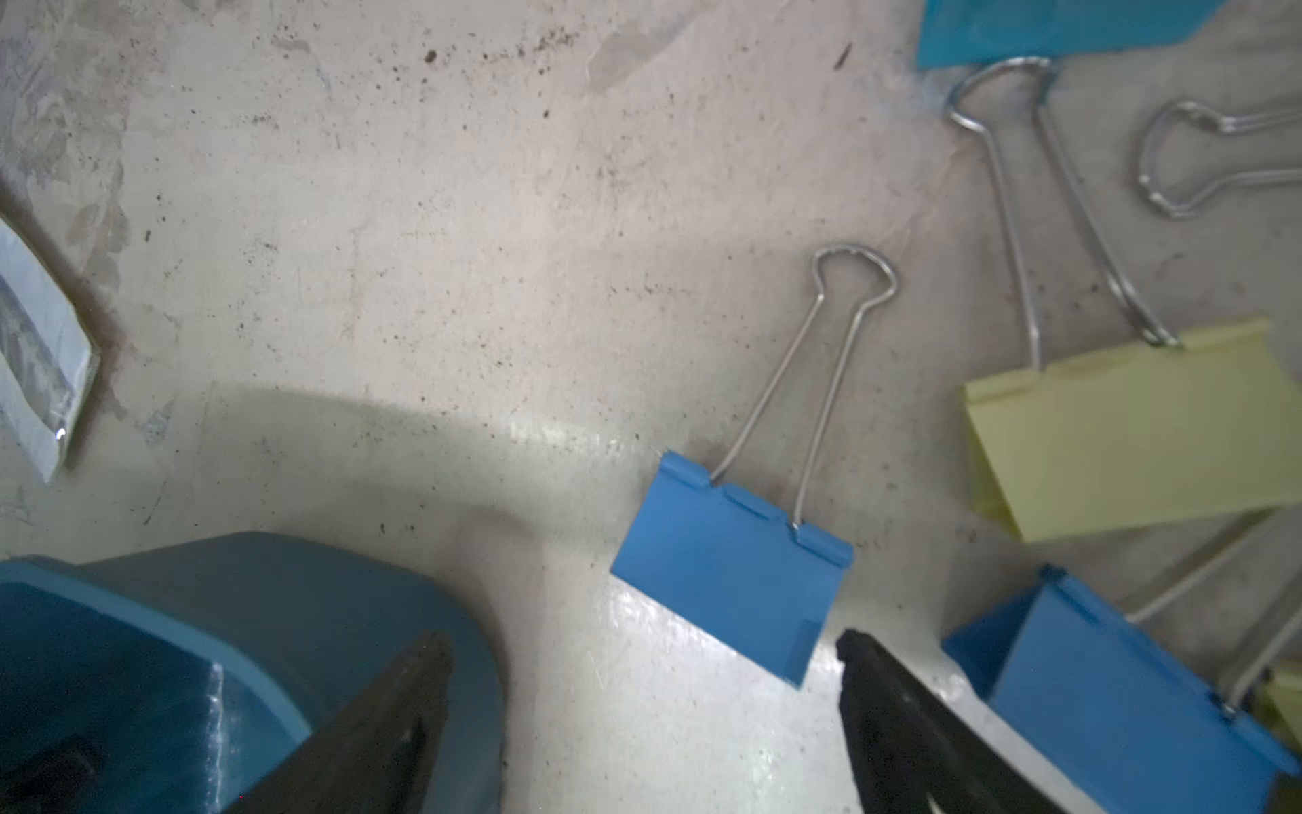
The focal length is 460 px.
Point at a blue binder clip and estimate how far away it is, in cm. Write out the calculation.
Position in the image: (743, 569)
Opposite edges: (704, 630), (878, 253)
Apparent span = √((878 − 704)² + (630 − 253)²) = 415 px
True span ≈ 9.8 cm
Distance = focal length × true span / apparent span = 460 × 9.8 / 415 = 10.9 cm
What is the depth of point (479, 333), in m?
0.152
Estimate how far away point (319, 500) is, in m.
0.177
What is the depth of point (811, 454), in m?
0.123
